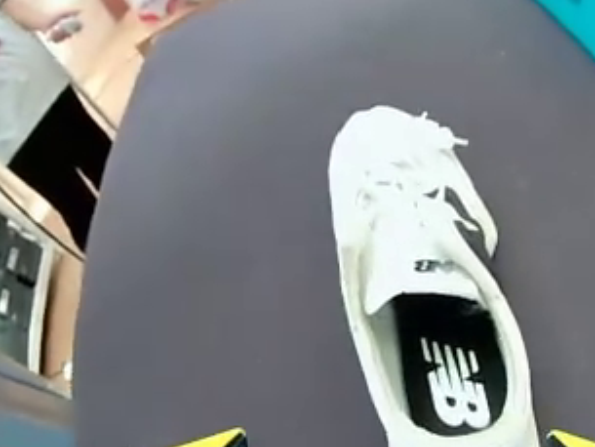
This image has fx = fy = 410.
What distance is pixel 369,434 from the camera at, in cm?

24.1 cm

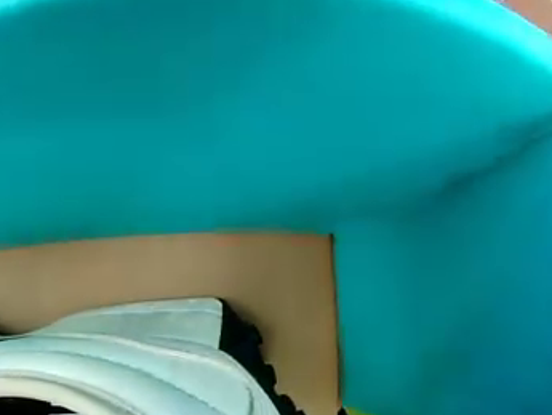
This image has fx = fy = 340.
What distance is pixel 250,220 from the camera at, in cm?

13.1 cm

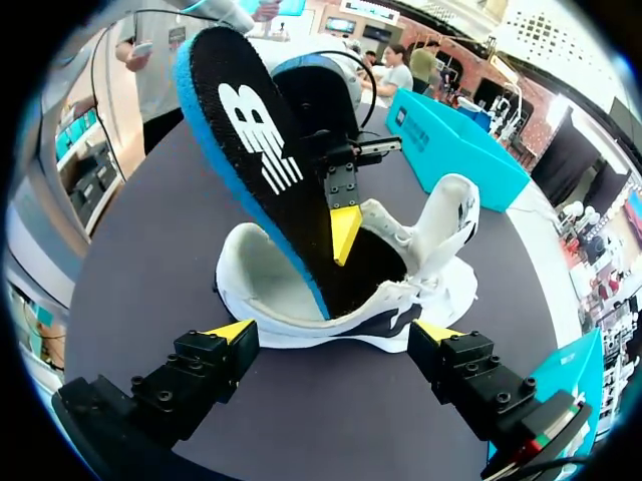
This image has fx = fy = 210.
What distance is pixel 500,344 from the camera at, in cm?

23.2 cm

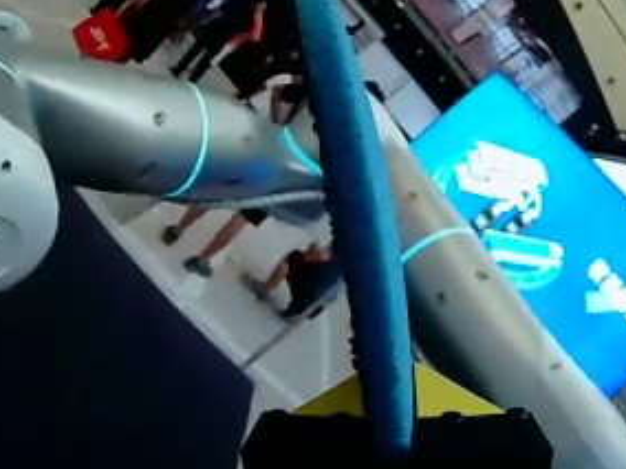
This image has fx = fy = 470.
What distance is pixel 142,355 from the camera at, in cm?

80.6 cm

